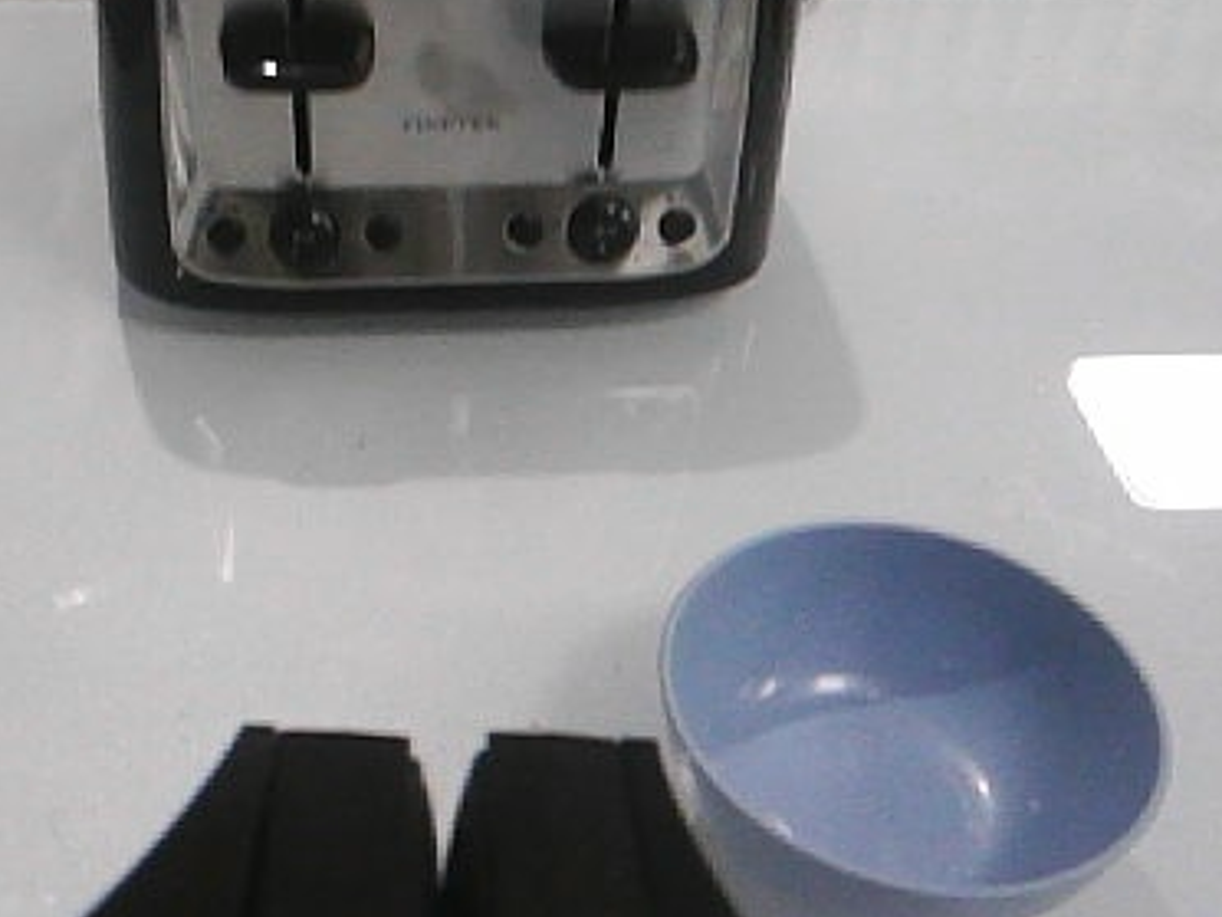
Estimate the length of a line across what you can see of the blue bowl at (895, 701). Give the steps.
Actual span: about 13.2 cm
Edge pixels: (667, 632), (1153, 794)
Span in pixels = sqrt((1153 - 667)^2 + (794 - 632)^2) = 512 px
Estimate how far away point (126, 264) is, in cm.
63.5
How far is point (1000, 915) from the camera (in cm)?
40.0
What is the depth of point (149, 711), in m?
0.500
